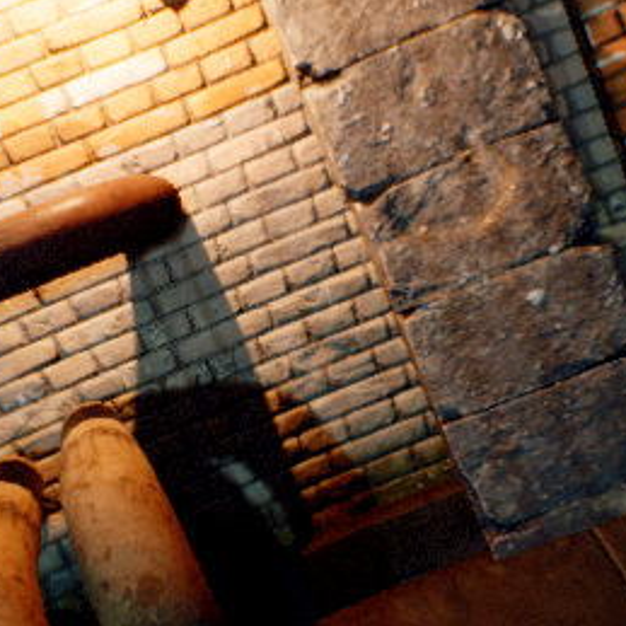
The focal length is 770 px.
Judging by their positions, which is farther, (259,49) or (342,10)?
(259,49)

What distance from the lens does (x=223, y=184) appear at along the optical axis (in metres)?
2.56

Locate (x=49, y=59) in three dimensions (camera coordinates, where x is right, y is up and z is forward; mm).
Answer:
(-862, 822, 2433)

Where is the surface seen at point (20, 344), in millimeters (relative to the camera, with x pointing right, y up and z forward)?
(-973, -103, 2461)

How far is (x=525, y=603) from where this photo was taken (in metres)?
2.44

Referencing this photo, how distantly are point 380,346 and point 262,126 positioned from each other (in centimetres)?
84

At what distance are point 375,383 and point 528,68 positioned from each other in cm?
110

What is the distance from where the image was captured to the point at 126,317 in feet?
8.30

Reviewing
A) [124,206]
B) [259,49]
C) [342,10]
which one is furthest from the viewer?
[259,49]

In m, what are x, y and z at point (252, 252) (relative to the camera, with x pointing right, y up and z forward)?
(-0.22, 0.20, 2.59)

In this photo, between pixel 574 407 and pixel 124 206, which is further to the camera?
pixel 574 407

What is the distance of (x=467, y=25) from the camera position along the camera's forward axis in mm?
2372

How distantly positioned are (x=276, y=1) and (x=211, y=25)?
0.28 meters

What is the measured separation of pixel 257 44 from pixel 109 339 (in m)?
1.08

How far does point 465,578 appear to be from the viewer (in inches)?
100

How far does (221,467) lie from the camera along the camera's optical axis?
8.60ft

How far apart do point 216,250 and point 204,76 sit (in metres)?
0.57

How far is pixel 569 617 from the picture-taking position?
2378mm

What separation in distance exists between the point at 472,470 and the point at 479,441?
10cm

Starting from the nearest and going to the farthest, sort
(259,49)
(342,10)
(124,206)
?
(124,206) → (342,10) → (259,49)

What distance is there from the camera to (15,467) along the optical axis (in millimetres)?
2281

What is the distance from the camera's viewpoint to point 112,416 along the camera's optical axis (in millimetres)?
2209

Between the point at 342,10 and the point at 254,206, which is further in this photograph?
the point at 254,206
